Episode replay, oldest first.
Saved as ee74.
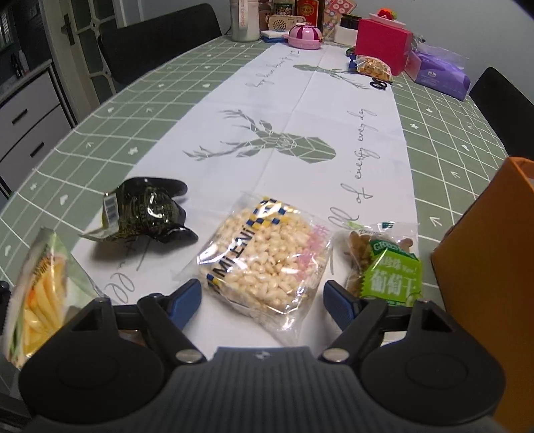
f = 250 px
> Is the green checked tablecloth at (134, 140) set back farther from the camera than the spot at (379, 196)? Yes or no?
yes
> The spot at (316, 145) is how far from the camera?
around 26.7 centimeters
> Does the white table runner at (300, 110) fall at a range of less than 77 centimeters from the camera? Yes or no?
yes
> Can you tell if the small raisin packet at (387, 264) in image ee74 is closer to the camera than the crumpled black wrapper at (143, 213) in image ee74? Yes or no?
yes
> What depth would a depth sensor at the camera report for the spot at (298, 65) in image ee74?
around 43.4 centimeters
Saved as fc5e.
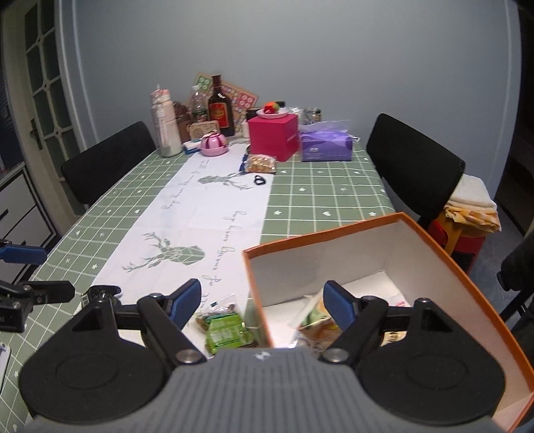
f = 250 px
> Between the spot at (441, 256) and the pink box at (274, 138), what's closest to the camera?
the spot at (441, 256)
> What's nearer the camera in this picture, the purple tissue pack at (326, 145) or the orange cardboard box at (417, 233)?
the orange cardboard box
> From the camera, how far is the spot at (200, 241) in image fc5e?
around 45.8 centimeters
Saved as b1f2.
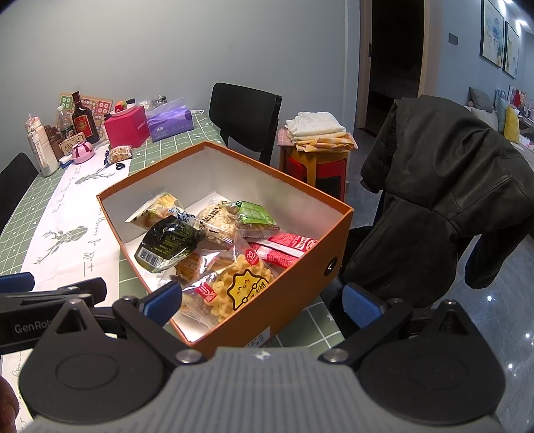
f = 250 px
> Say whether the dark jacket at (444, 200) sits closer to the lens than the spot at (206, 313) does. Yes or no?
no
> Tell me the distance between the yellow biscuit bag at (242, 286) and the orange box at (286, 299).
around 6.2 centimeters
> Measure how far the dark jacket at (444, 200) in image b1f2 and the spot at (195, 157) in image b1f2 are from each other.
around 52.8 centimeters
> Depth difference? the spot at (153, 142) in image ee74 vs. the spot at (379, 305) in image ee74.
around 19.0 centimeters
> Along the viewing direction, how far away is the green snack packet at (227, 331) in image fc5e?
around 28.7 centimeters
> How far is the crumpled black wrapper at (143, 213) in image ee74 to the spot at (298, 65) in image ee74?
around 43.9 centimeters
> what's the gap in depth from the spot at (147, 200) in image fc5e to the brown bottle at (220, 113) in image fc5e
around 30.1 centimeters
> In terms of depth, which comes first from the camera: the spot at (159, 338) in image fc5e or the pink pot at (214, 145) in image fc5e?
the spot at (159, 338) in image fc5e
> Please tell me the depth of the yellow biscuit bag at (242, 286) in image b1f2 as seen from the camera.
around 26.4 centimeters
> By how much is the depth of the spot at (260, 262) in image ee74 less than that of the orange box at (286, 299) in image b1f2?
6.1 centimeters
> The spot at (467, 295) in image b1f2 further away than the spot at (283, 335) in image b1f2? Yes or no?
yes
